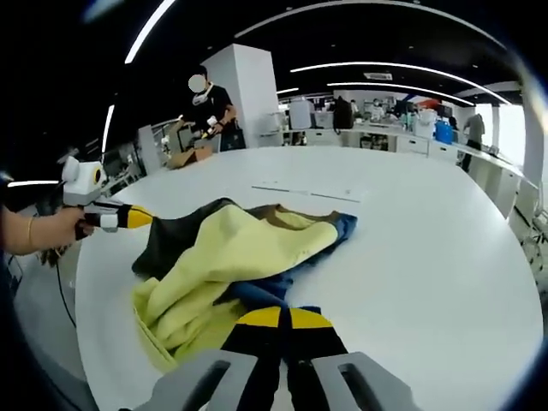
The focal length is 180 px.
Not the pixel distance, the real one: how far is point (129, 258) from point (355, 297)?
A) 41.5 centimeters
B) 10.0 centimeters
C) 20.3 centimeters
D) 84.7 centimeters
A)
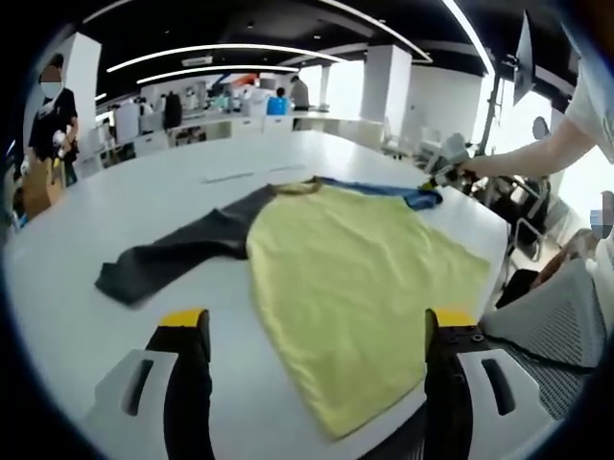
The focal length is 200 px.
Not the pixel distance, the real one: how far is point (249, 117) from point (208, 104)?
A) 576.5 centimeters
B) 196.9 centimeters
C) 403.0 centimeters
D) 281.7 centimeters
C)
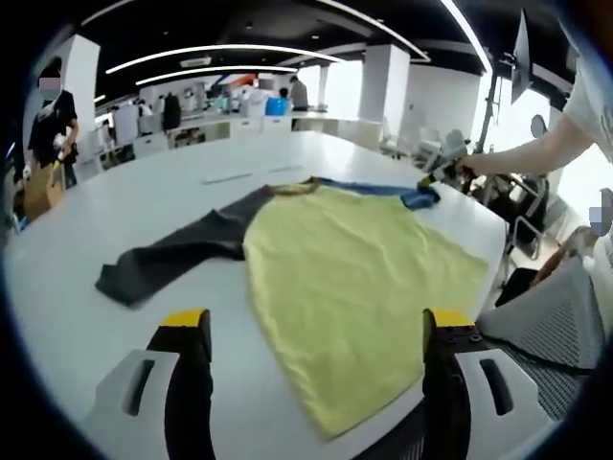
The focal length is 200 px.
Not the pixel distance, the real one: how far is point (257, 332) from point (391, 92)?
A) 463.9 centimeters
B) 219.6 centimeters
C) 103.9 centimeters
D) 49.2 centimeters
A)
